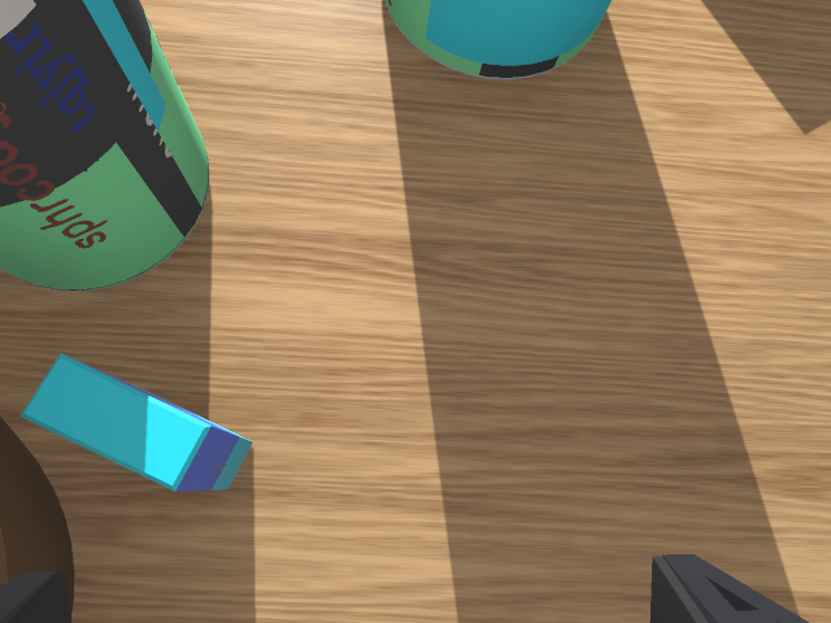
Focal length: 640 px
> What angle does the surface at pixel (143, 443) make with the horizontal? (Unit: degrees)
0°.
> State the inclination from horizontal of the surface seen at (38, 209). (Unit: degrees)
90°.
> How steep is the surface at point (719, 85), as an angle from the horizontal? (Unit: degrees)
0°.
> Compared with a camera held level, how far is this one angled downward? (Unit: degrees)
74°.
